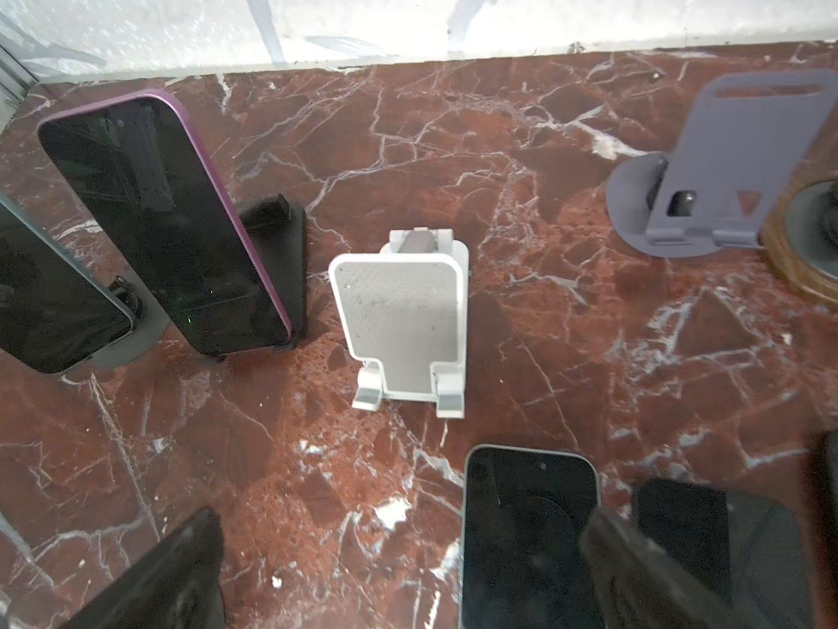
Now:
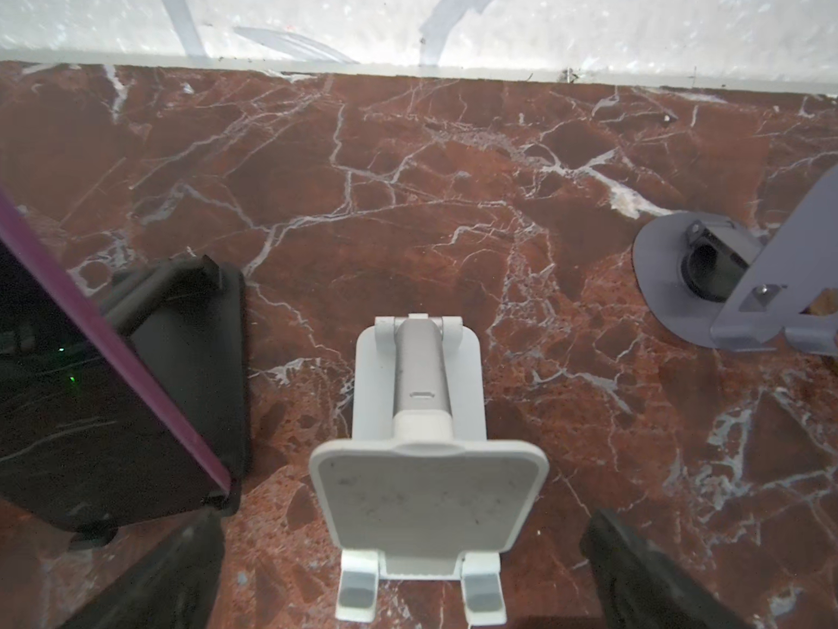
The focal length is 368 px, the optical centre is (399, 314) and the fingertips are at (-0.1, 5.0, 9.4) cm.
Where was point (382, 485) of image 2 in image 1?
[370, 289]
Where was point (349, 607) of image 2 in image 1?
[360, 401]
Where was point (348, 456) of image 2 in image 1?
[348, 262]
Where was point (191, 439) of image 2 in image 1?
[270, 288]
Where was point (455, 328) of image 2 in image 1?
[447, 237]
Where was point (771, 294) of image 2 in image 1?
[693, 201]
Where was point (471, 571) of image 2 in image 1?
[443, 390]
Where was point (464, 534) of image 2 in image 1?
[428, 342]
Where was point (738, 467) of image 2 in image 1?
[671, 344]
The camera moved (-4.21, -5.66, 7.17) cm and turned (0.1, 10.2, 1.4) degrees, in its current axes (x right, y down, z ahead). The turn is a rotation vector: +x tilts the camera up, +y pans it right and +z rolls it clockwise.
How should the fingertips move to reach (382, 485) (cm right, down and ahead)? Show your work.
Same point in image 1: (370, 289)
Lens distortion: small
Without the rotation = (370, 289) rotated by (-0.1, -10.2, -1.4) degrees = (302, 290)
Parallax in y = 290 - 485 = -195 px
Pixels from centre = 290 - 314 = -24 px
Depth = (focal length × move down - pixels from centre × move ahead) / parallax = (368 × (-5.66) - (-24) × 7.17) / (-195) = (-2082.88 - (-172.08)) / (-195) = -1910.8 / (-195) = 9.8 cm
Right of the camera ≈ -0.4 cm
Down from the camera ≈ 4.2 cm
Offset = (right, down, depth) - fingertips = (-0.4, 4.2, 9.8) - (-0.1, 5.0, 9.4) = (-0.3, -0.8, 0.4) cm
Would closing now pinch that exact spot? maybe
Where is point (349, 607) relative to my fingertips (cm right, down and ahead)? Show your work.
Same point in image 1: (360, 401)
Lens distortion: small
Without the rotation = (360, 401) rotated by (-0.1, -10.2, -1.4) degrees = (294, 407)
Parallax in y = 407 - 607 = -200 px
Pixels from centre = 407 - 314 = 93 px
Depth = (focal length × move down - pixels from centre × move ahead) / parallax = (368 × (-5.66) - 93 × 7.17) / (-200) = (-2082.88 - 666.81) / (-200) = -2749.69 / (-200) = 13.7 cm
Right of the camera ≈ -1.9 cm
Down from the camera ≈ 10.2 cm
Offset = (right, down, depth) - fingertips = (-1.9, 10.2, 13.7) - (-0.1, 5.0, 9.4) = (-1.8, 5.2, 4.3) cm
Would closing now pinch that exact spot? no
